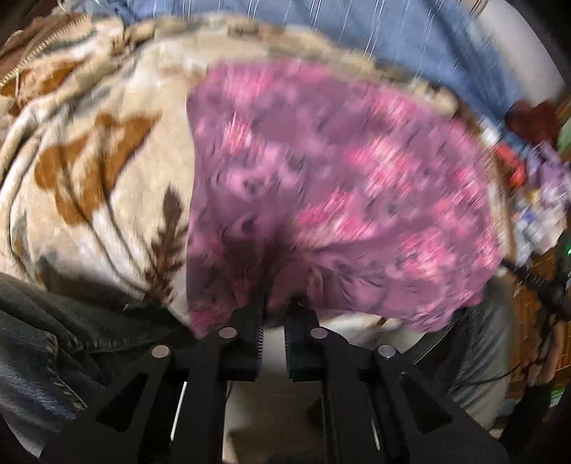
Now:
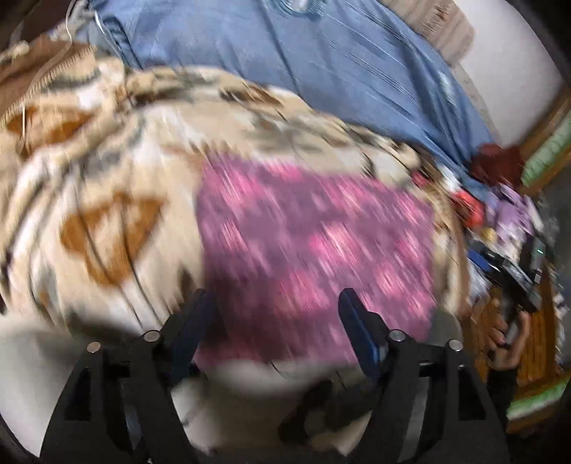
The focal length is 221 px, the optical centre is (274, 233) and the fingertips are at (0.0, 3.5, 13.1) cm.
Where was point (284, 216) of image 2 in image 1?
[311, 117]
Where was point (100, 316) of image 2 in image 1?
[72, 262]
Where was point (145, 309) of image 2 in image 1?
[118, 248]
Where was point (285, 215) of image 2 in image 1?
[311, 116]
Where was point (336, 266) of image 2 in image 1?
[383, 186]
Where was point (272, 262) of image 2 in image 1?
[295, 171]
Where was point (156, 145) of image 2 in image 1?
[152, 71]
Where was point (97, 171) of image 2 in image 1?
[87, 107]
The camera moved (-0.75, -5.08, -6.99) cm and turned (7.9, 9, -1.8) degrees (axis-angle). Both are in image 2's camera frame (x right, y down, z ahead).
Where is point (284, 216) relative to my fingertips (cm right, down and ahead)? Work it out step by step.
In image 1: (311, 117)
Lens distortion: too large to triangulate
Depth ≈ 23.9 cm
Right of the camera = (x − centre x) × depth ÷ focal length = (284 − 274) × 23.9 ÷ 221 = 1.1 cm
Down from the camera = (y − centre y) × depth ÷ focal length = (216 − 233) × 23.9 ÷ 221 = -1.8 cm
From the fingertips = (right, down, depth) − fingertips = (1.1, -1.8, 23.9) − (0.0, 3.5, 13.1) = (1.1, -5.3, 10.8) cm
Would closing now pinch that exact spot? no
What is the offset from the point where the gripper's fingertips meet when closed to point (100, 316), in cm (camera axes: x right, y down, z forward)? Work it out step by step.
In image 1: (72, 262)
Lens distortion: too large to triangulate
Depth ≈ 15.8 cm
Right of the camera ≈ -17.4 cm
Down from the camera ≈ 8.3 cm
From the fingertips = (right, down, depth) − fingertips = (-17.4, 8.3, 15.8) − (0.0, 3.5, 13.1) = (-17.4, 4.8, 2.7) cm
Would closing now pinch that exact spot? no
